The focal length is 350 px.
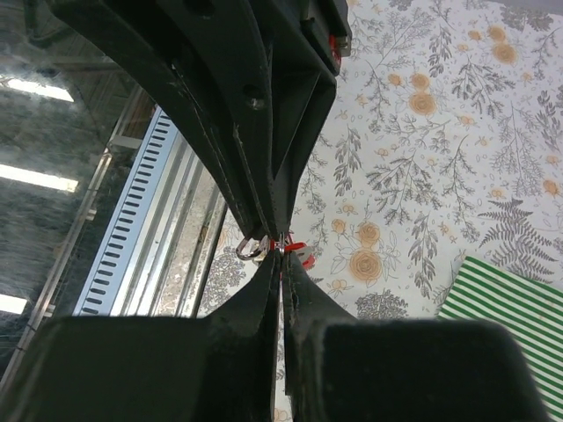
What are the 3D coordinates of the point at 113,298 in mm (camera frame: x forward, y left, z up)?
(390, 196, -95)

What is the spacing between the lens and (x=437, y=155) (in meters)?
0.48

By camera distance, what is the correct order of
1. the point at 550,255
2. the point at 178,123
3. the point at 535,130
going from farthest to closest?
the point at 535,130
the point at 550,255
the point at 178,123

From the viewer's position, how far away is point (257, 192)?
0.471 feet

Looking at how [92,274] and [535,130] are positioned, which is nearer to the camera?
[92,274]

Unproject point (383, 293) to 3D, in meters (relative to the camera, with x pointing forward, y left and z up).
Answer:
(0.409, -0.117, -0.093)

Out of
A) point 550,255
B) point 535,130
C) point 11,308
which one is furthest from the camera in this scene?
point 535,130

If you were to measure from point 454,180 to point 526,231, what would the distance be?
11.2 centimetres

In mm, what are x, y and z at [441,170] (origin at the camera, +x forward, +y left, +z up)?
(469, -214, 61)

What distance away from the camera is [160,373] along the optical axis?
0.101 ft

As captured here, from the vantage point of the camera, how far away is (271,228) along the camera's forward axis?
6.25 inches

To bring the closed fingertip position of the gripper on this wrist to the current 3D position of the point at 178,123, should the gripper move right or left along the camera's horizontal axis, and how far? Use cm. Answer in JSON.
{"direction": "left", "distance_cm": 3.9}

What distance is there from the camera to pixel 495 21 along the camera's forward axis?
1.862 ft

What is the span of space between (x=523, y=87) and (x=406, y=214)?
0.983 ft

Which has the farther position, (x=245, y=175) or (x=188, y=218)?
(x=188, y=218)

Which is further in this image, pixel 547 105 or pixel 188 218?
pixel 547 105

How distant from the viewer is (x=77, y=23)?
0.308 ft

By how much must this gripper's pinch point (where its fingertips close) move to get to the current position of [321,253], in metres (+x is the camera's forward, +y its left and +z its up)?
(0.272, -0.046, -0.029)

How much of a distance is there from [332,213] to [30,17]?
544mm

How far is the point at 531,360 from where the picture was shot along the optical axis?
1.256 ft

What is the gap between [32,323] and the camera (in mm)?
376

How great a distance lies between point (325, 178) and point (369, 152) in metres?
0.07

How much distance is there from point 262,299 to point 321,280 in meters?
0.33

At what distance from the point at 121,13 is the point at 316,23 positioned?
0.06 m

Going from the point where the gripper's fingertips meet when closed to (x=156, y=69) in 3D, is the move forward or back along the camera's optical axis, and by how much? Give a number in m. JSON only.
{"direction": "back", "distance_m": 0.042}

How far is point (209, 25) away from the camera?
8.8cm

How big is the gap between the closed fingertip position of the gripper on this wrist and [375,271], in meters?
0.29
